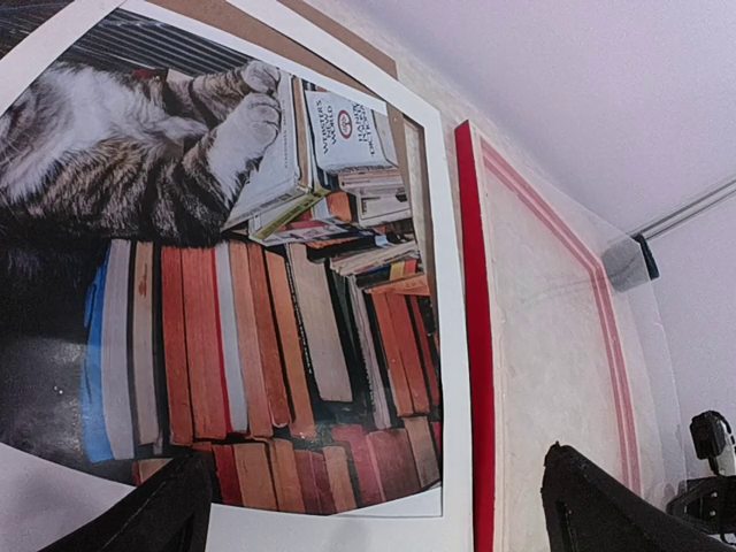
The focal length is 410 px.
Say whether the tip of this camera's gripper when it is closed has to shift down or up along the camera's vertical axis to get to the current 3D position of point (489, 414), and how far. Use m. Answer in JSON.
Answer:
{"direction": "down", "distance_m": 0.030}

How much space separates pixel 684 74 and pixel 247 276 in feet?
2.227

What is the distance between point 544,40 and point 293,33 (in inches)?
13.68

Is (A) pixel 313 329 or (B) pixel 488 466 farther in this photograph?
(B) pixel 488 466

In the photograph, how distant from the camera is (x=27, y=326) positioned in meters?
0.079

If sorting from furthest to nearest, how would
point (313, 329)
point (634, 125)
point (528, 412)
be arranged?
point (634, 125)
point (528, 412)
point (313, 329)

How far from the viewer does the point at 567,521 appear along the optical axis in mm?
79

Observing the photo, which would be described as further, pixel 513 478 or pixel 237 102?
pixel 513 478

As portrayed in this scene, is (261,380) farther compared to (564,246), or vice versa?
(564,246)

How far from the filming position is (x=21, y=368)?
7.3 cm

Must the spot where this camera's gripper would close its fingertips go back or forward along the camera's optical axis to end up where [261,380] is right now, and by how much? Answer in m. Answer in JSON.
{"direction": "forward", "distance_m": 0.024}

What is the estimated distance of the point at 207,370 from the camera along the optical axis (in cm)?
10.8

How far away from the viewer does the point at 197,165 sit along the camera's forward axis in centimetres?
13.5

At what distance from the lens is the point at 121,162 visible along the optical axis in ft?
0.375

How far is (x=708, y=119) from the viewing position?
0.495 m

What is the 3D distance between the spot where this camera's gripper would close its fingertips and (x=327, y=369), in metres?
0.049

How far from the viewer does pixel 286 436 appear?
11.5 cm

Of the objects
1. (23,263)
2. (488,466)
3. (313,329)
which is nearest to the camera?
(23,263)

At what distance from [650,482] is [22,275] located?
66.9cm

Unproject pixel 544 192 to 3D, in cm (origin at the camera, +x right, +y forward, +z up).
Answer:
(23.0, 49.5, 11.0)

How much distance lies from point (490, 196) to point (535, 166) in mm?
264

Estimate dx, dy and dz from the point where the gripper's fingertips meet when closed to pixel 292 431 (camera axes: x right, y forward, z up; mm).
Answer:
(-25, 23, 3)

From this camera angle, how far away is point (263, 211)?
14.7 cm

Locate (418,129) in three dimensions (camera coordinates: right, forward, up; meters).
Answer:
(0.042, 0.333, 0.126)

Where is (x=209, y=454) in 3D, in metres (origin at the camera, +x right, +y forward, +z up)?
(-0.043, 0.097, -0.048)

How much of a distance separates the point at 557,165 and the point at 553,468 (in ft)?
2.121

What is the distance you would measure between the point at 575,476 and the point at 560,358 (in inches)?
11.99
